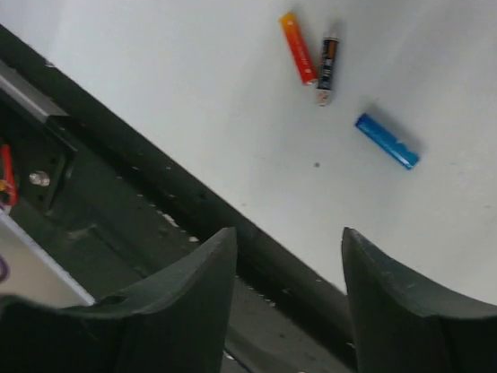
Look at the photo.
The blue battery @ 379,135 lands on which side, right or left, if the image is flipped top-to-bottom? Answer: right
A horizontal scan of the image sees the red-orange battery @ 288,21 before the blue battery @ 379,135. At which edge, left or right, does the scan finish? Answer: right
